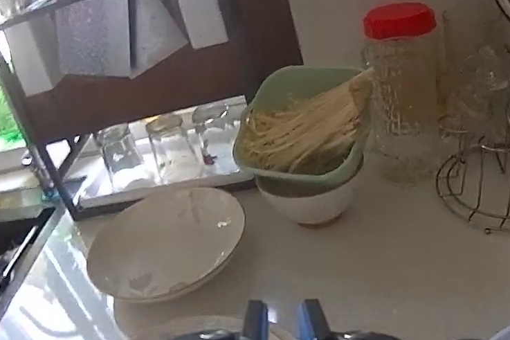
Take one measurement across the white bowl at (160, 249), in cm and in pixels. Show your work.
Real span ≈ 18.4 cm
Edges: (97, 287), (238, 202)
Span in the image = √((238 - 97)² + (287 - 202)²) = 165 px
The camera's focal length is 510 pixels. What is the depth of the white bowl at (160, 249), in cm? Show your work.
Distance from the camera = focal length × real span / span in the image = 510 × 18.4 / 165 = 56.9 cm
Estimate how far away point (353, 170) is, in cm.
50.2
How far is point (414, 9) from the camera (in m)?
0.614
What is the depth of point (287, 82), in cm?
56.7
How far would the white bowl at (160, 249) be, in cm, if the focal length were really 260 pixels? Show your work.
Distance from the camera = focal length × real span / span in the image = 260 × 18.4 / 165 = 29.0 cm
